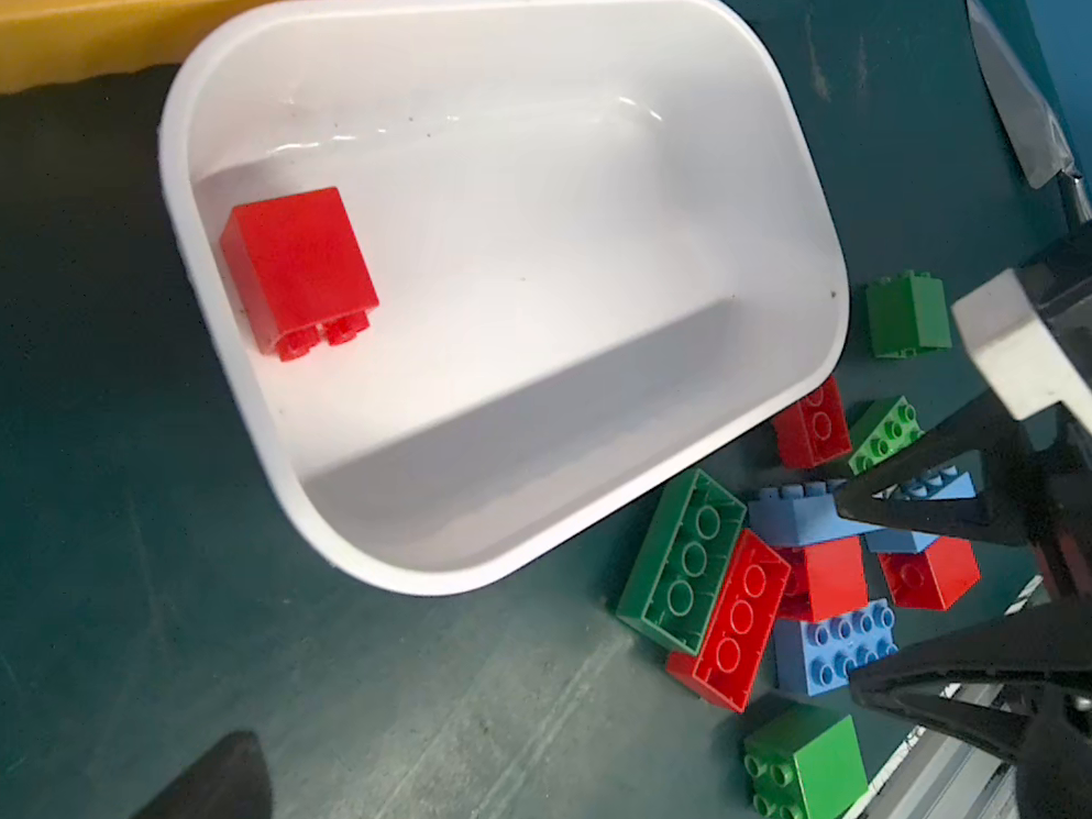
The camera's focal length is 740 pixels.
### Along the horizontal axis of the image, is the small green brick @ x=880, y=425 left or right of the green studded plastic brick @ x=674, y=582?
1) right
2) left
1

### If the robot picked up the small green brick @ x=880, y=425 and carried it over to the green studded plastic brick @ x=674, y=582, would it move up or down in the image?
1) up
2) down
2

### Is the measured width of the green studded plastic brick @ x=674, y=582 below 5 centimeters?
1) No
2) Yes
2

